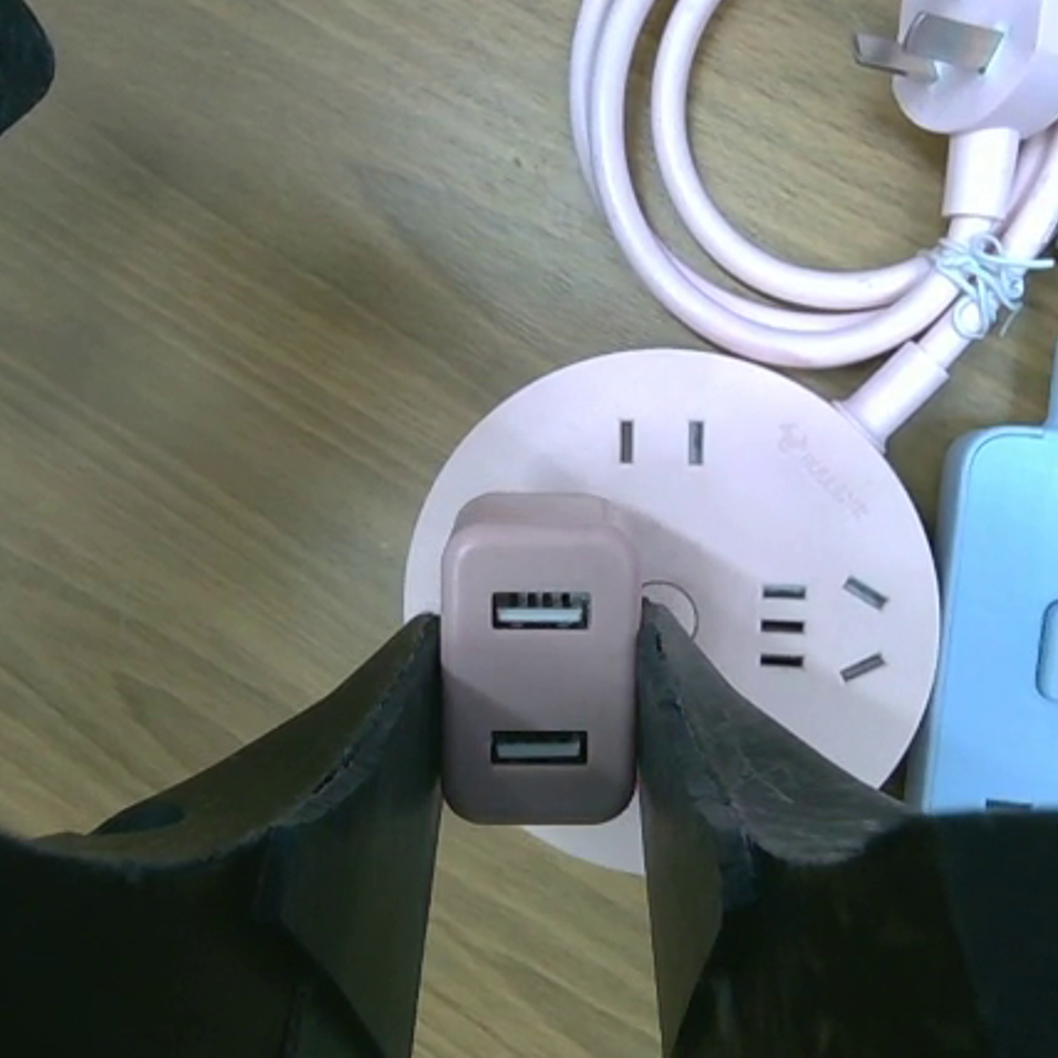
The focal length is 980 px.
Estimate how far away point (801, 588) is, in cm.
17.8
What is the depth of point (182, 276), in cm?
22.4
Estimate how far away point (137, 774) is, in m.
0.24
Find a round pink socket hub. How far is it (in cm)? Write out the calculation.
Position in the image: (779, 536)
Edge pixels: (458, 446), (938, 619)
Span in pixels = √((938 − 458)² + (619 − 446)²) = 510 px
Actual span ≈ 9.3 cm
Depth = focal length × actual span / span in pixels = 980 × 9.3 / 510 = 17.9 cm
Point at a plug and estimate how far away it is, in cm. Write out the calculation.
Position in the image: (541, 600)
Edge pixels: (442, 659), (635, 659)
Span in pixels = 635 − 442 = 193 px
Actual span ≈ 2.5 cm
Depth = focal length × actual span / span in pixels = 980 × 2.5 / 193 = 12.7 cm
